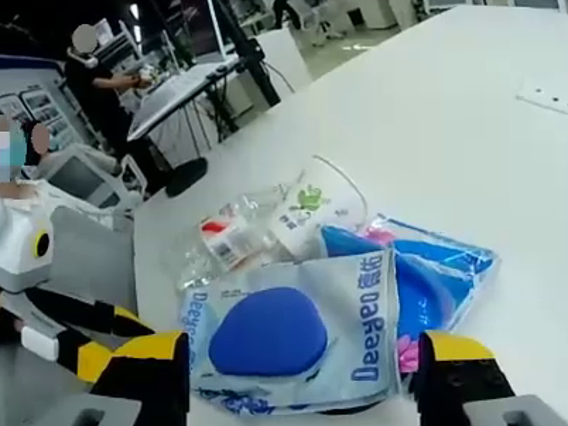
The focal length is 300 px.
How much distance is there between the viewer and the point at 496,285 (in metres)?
0.18

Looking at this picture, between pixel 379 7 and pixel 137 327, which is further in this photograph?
pixel 379 7

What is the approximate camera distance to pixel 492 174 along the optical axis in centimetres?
24.4

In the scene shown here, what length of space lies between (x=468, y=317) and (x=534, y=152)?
0.667ft

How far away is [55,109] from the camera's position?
11.695 ft

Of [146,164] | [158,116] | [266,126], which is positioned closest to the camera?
[158,116]

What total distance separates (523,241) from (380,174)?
17.7 cm

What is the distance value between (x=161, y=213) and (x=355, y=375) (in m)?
0.47

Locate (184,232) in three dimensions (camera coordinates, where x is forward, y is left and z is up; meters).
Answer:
(0.432, 0.150, -0.030)

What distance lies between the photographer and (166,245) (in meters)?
0.43

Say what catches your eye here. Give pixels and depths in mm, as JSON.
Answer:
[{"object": "packets", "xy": [303, 331], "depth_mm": 189}]

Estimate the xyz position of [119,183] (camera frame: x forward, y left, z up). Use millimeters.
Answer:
(1570, 977, 167)

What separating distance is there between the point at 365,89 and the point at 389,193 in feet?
0.96

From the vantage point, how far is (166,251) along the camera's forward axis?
42.2 centimetres

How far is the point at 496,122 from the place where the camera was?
0.29 m

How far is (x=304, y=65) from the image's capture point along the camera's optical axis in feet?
6.56

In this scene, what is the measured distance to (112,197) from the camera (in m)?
1.58

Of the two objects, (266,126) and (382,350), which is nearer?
(382,350)
